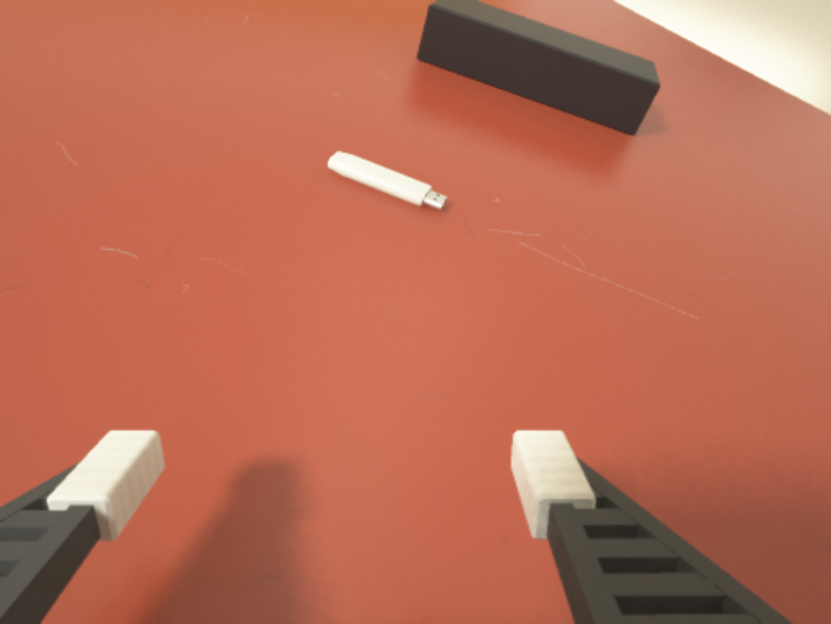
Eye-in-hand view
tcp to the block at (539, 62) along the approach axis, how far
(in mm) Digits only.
262
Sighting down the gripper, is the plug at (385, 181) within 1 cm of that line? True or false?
False.
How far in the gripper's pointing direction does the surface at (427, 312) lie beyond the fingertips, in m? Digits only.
0.076
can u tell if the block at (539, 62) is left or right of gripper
right
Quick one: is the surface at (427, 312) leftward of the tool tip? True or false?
False.
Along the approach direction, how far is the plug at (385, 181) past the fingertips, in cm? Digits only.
13.0
